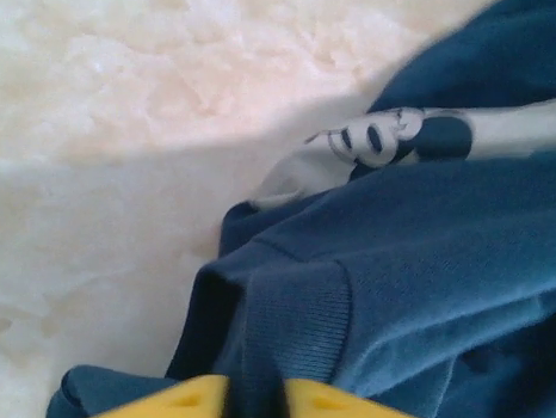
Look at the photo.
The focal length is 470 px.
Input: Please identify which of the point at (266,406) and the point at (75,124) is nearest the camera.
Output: The nearer one is the point at (266,406).
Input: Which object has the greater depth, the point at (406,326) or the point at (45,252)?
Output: The point at (45,252), by depth.
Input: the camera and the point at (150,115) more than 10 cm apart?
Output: Yes.
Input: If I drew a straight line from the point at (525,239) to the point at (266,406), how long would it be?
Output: Roughly 8.5 cm in a straight line.
